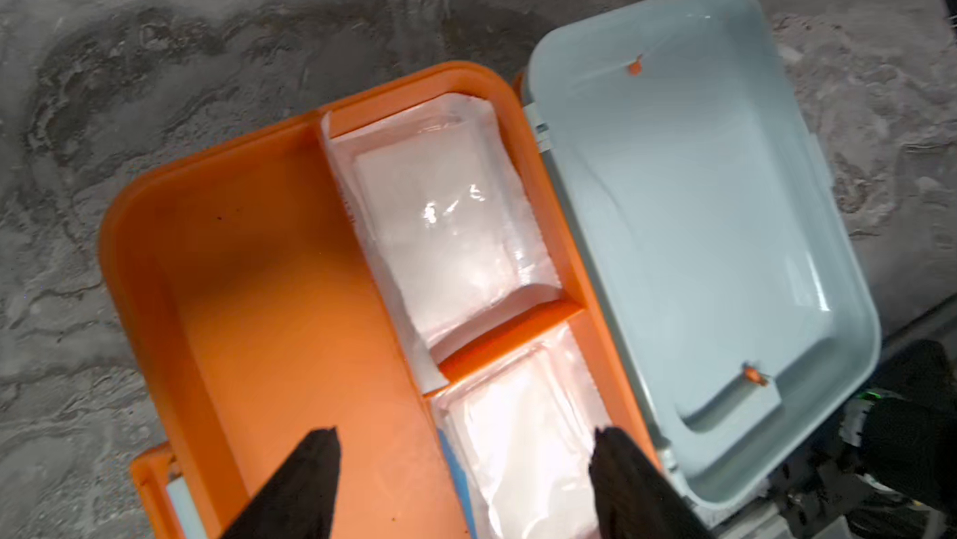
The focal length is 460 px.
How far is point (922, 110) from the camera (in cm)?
41.9
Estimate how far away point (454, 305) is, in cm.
19.8
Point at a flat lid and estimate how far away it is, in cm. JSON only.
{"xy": [695, 239], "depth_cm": 24.5}
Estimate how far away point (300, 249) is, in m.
0.186
